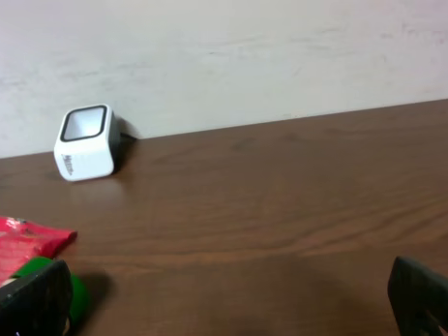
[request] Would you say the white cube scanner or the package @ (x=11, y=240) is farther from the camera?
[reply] The white cube scanner
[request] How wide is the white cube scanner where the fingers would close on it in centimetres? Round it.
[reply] Roughly 10 cm
